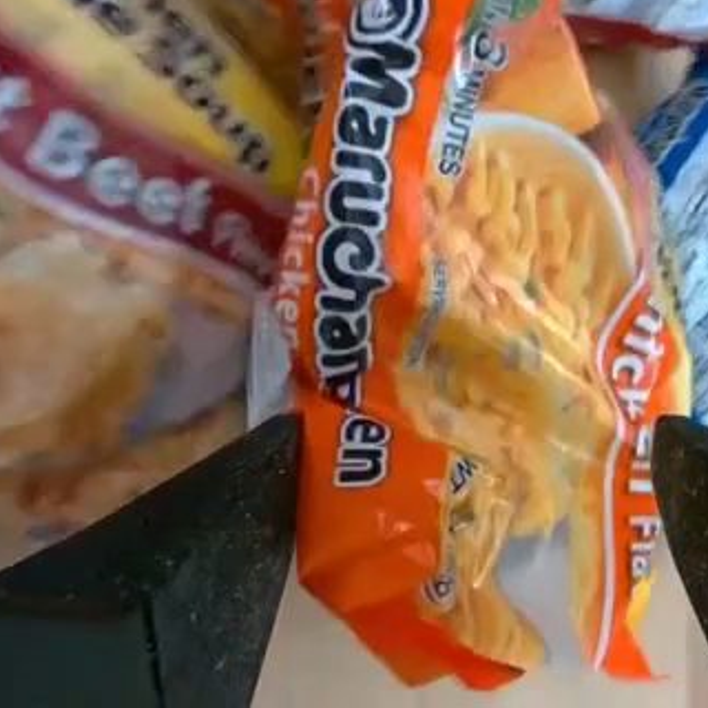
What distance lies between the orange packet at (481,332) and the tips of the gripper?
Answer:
Approx. 0.02 meters.
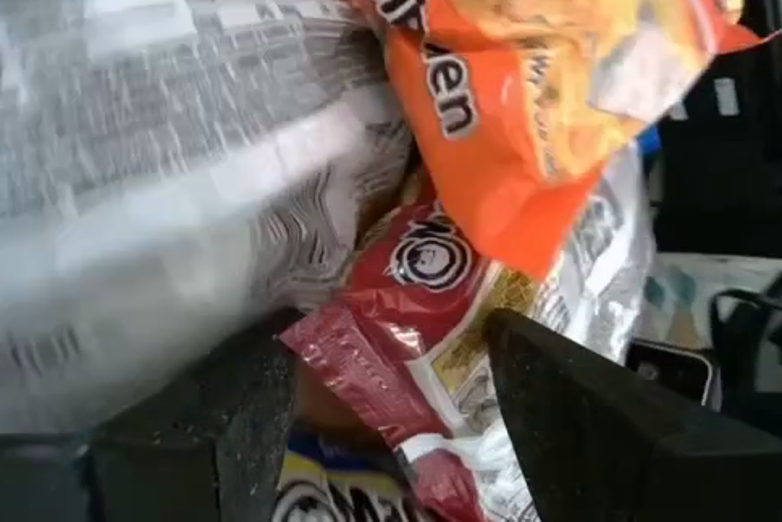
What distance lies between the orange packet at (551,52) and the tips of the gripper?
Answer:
Approx. 0.06 meters.
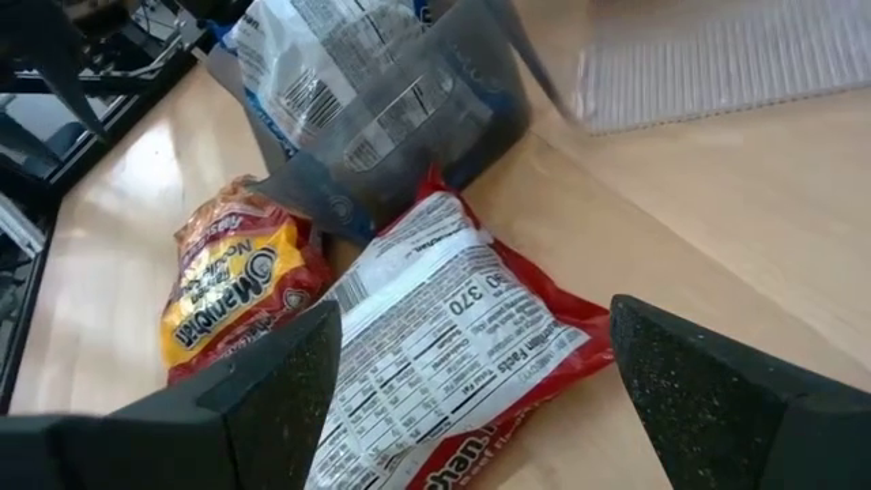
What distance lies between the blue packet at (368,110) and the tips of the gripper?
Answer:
Approx. 0.12 meters.
